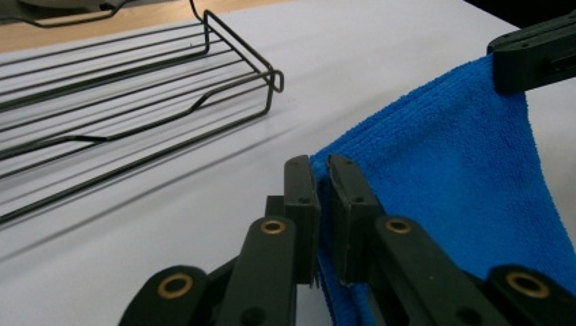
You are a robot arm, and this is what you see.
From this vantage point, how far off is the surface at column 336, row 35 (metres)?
0.358 meters
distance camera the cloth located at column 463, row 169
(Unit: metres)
0.142 meters
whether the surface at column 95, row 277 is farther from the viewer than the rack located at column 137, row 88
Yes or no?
No
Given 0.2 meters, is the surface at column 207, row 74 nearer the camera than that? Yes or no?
No
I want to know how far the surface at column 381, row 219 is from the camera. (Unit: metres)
0.070 meters
